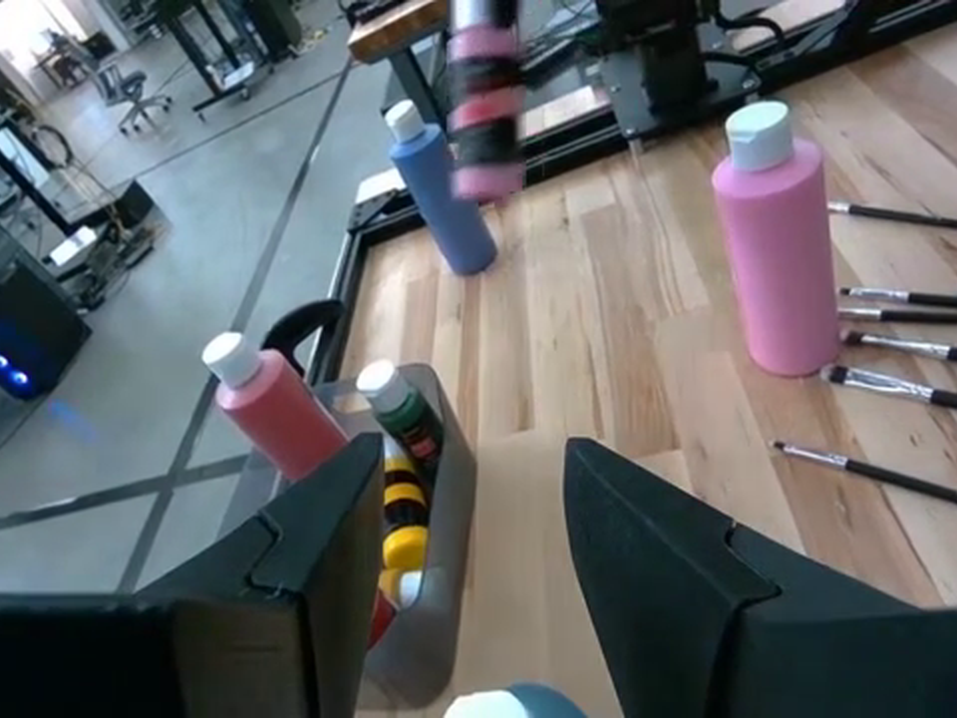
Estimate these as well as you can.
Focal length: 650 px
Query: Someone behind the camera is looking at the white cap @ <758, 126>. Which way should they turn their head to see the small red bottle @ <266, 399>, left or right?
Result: left
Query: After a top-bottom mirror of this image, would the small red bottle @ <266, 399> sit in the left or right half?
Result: left
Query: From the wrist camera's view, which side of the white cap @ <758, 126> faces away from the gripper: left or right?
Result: right
